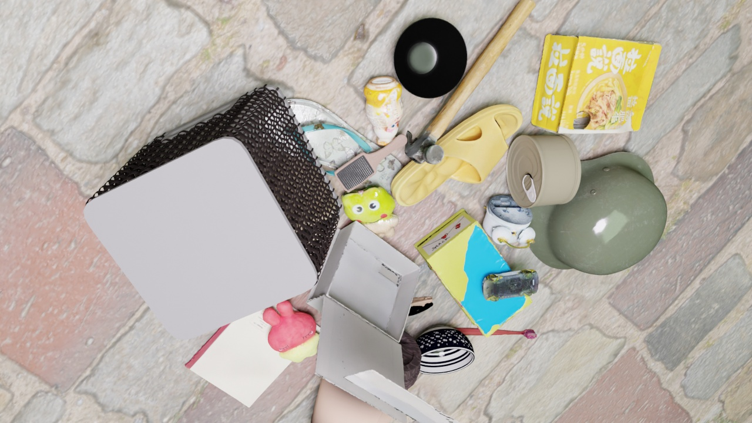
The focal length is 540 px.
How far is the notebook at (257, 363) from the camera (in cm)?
99.6
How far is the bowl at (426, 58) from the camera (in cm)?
88.3
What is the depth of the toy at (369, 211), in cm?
94.4
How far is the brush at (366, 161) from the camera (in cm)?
89.7
